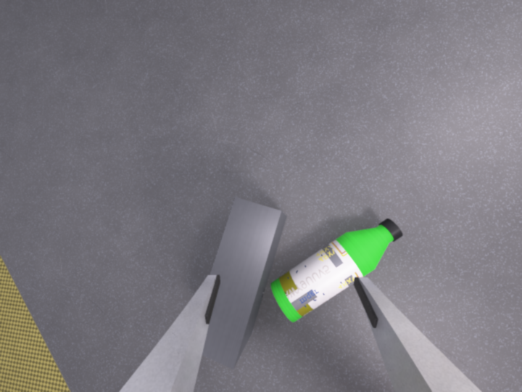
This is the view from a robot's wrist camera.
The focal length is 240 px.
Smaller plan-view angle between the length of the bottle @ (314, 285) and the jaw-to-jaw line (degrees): 34
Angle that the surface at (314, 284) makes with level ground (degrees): 2
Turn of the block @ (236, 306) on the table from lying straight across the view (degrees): 72
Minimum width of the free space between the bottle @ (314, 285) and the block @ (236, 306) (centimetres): 0.8
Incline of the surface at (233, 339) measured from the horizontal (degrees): 0
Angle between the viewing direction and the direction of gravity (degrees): 13
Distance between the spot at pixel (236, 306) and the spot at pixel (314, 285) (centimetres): 10.3
